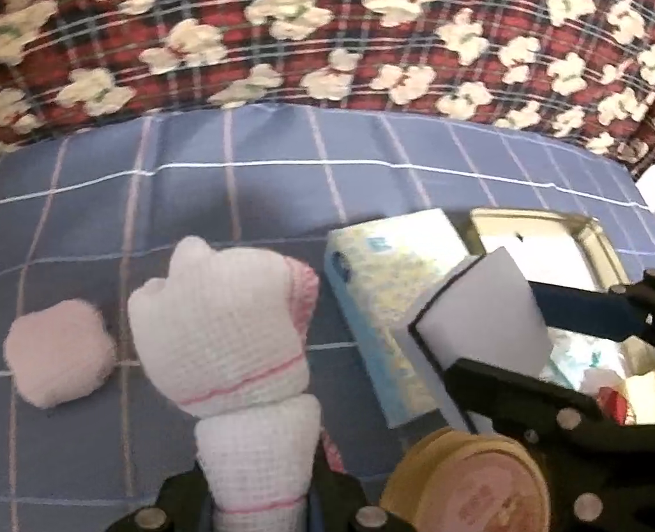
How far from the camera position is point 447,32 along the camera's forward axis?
368 mm

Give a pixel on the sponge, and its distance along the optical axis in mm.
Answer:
[483,305], 132 mm

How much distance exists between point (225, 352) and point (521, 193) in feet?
1.44

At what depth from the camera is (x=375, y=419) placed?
0.788ft

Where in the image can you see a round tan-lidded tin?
(471, 495)

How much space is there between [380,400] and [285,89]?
1.092 ft

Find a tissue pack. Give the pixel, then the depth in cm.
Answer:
(374, 291), 23.1 cm

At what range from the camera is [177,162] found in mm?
336

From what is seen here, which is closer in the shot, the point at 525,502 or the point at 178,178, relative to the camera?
the point at 525,502

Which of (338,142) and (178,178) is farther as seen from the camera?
(338,142)

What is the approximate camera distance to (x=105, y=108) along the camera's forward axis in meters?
0.34

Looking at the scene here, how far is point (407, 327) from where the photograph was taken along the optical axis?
0.418ft

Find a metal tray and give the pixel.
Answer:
(592,253)

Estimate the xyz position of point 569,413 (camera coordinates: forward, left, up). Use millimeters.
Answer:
(83, -65, -34)

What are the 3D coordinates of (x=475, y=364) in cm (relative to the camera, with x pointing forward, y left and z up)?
(11.5, -4.8, -2.9)

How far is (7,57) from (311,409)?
38.5 cm

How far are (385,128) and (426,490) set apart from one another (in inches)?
14.56

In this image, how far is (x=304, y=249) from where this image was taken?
1.003 feet

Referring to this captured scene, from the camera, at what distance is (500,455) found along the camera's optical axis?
0.620ft

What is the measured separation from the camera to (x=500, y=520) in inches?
6.60

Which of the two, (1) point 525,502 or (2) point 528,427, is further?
(1) point 525,502
